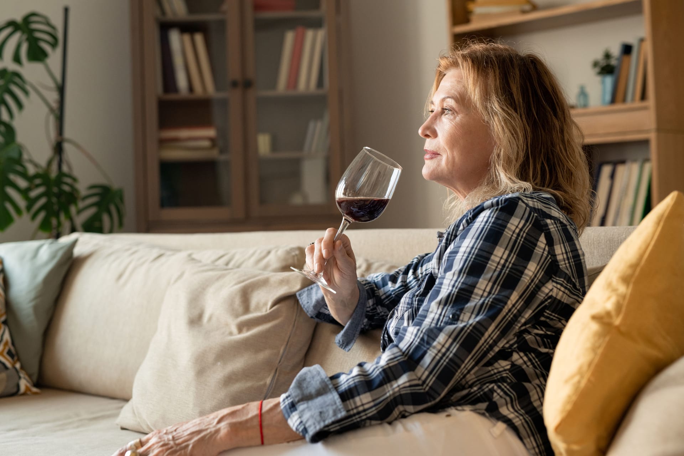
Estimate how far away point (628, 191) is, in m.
2.607
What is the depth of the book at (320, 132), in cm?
318.4
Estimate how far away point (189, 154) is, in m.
3.213
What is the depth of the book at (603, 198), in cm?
267.8
